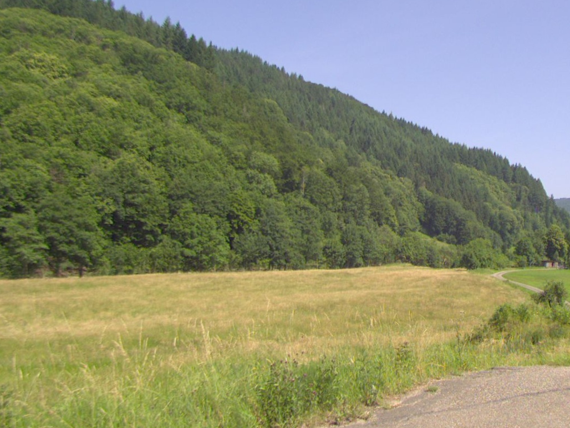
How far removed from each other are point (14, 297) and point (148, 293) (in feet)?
50.5

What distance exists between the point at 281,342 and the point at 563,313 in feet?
72.9

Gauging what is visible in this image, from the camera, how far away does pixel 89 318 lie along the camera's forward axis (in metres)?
58.9

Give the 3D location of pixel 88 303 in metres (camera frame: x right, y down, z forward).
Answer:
(-22.19, 10.00, 67.77)

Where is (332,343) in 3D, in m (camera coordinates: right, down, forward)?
(3.97, 10.12, 44.33)

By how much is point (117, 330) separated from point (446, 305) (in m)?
43.1

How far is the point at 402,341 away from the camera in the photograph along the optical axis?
152ft

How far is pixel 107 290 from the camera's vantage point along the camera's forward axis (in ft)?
272

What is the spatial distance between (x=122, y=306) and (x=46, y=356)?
29048 mm

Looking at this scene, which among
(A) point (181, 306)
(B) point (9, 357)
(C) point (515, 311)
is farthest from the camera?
(A) point (181, 306)

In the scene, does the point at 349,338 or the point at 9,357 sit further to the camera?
the point at 349,338

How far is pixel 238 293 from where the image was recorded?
81.8 m

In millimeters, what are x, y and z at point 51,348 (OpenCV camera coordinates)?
(-14641, 8320, 37921)

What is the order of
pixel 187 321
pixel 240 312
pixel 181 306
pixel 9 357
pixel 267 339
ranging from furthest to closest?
pixel 181 306 → pixel 240 312 → pixel 187 321 → pixel 267 339 → pixel 9 357

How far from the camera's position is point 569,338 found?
30318mm

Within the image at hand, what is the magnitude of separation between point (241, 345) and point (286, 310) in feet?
64.2

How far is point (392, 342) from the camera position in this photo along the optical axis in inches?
1803

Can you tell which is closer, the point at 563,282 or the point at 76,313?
the point at 76,313

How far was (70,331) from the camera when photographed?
159 ft

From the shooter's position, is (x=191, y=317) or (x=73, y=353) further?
(x=191, y=317)

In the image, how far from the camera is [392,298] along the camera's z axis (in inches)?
2856

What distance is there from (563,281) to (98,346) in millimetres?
58578

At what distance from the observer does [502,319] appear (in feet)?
133
